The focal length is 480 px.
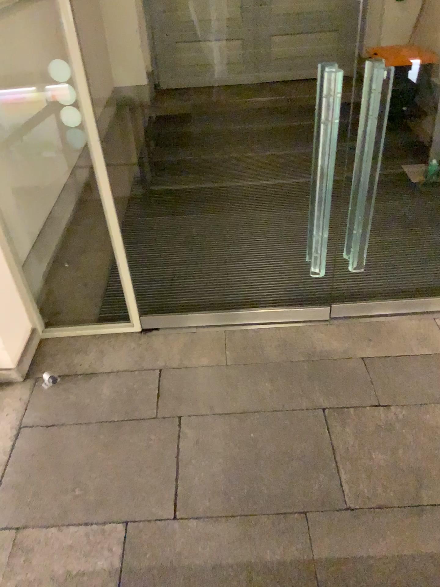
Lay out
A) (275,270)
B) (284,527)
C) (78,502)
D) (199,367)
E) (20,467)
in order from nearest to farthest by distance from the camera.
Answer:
(284,527)
(78,502)
(20,467)
(199,367)
(275,270)

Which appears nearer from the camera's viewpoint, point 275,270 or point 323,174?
point 323,174

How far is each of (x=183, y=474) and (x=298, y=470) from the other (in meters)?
0.55

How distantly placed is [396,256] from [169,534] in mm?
2563

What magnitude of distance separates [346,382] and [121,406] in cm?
127

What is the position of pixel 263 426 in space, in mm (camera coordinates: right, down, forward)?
(233, 729, 2531)

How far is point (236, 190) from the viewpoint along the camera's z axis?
474 cm

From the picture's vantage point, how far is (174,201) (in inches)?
181

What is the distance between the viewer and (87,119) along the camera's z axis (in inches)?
93.4

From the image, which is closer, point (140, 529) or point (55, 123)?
point (140, 529)

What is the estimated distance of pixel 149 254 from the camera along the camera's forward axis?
3.96 meters

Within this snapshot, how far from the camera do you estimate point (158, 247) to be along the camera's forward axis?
405 centimetres

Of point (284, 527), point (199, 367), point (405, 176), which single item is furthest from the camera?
point (405, 176)

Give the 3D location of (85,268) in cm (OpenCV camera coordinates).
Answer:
(-105, -15, 380)

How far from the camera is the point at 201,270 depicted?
146 inches

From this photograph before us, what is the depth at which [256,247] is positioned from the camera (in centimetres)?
391

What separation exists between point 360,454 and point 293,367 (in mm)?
651

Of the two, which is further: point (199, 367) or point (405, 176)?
point (405, 176)

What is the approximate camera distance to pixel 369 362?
286 centimetres

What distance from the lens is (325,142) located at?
2555mm

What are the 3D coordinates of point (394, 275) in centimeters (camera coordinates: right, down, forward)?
(125, -9, 346)

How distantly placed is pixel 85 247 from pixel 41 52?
1620 millimetres

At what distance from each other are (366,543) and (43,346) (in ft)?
7.21
